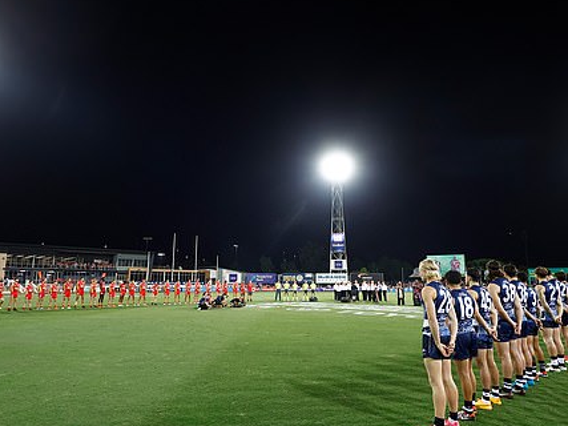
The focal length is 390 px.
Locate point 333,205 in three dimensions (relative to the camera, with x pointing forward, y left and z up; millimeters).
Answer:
(48977, -6069, 862)

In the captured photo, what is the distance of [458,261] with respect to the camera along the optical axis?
43.7 metres

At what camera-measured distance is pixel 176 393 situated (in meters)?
6.52

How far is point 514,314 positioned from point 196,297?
3476cm

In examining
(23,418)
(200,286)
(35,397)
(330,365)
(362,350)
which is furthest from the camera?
(200,286)

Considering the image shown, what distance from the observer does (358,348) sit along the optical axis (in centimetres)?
1159

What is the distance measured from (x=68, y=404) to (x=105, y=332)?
8.95 metres

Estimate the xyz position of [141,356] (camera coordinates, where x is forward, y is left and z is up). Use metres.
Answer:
(9.70, 3.64, -3.65)

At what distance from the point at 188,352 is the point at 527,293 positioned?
815cm

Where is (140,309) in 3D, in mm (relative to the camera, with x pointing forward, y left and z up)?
(25455, 9656, -6482)

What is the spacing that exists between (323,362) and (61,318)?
15.4m

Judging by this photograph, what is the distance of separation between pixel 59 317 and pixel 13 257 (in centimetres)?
7255

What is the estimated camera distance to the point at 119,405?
584cm

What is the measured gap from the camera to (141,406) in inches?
228

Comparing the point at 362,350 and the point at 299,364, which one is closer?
the point at 299,364

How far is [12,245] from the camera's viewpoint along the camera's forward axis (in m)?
77.2

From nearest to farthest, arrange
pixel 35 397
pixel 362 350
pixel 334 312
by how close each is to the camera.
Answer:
1. pixel 35 397
2. pixel 362 350
3. pixel 334 312

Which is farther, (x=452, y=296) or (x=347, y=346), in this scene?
(x=347, y=346)

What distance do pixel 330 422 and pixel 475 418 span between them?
2219 millimetres

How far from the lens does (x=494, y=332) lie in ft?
22.2

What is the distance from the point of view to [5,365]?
837 centimetres

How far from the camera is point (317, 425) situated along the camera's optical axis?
5275 mm

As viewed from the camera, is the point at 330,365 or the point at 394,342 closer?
the point at 330,365
